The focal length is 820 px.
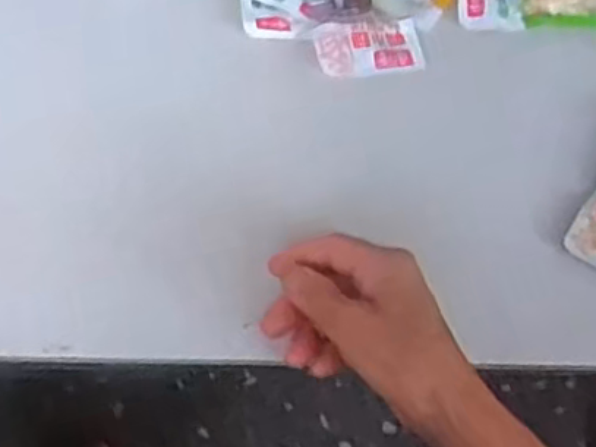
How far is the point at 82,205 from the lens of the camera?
51.3 centimetres

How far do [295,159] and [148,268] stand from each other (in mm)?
135

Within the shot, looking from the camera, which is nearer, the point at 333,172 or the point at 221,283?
the point at 221,283

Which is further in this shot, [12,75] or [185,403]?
[185,403]

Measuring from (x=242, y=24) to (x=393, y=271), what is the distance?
0.808ft

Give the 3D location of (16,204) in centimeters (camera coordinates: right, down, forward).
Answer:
(-17.8, -1.2, 50.5)

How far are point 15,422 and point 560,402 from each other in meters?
0.599

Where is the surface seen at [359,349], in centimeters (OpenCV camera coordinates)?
(3.0, 6.2, 41.7)

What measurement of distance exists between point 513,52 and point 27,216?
36.2 cm

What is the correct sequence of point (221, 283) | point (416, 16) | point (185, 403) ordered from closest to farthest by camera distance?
1. point (221, 283)
2. point (416, 16)
3. point (185, 403)

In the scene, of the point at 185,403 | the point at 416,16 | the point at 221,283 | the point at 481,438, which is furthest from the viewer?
the point at 185,403

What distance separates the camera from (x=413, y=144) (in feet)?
1.881

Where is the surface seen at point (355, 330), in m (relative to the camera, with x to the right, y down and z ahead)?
(0.028, 0.053, 0.419)

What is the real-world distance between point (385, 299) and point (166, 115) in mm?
216

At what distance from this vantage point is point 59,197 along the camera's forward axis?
1.686ft

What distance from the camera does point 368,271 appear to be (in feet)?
1.439

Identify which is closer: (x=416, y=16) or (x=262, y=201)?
(x=262, y=201)

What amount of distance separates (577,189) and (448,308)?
11.3 cm

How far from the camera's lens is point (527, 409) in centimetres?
100.7

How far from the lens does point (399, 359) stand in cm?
41.1

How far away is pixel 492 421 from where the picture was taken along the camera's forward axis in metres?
0.412

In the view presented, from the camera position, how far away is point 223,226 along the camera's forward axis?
516mm

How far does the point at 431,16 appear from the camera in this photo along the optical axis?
0.618 m
